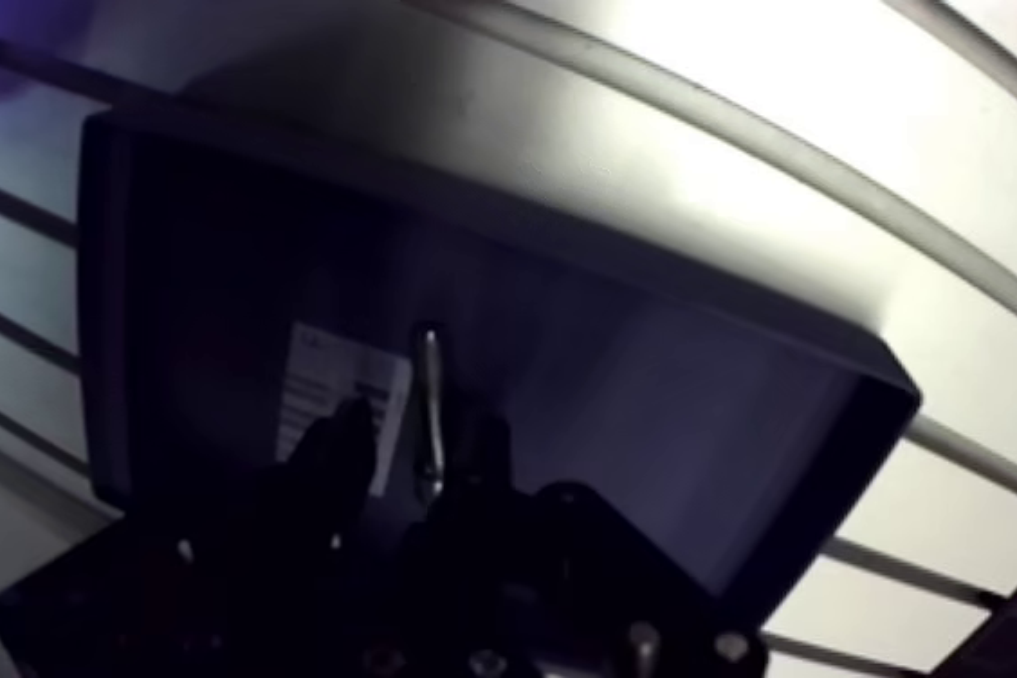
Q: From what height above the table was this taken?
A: 16 centimetres.
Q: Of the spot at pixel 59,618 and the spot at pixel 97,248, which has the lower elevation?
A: The spot at pixel 97,248.
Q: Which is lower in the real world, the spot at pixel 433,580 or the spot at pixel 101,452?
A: The spot at pixel 101,452.
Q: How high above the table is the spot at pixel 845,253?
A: 0 centimetres.
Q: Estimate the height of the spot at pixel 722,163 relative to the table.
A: 0 centimetres.
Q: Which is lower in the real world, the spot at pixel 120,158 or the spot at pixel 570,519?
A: The spot at pixel 120,158.
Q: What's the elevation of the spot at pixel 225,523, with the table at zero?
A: 8 centimetres.
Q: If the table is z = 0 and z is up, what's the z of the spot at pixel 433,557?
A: 9 centimetres.
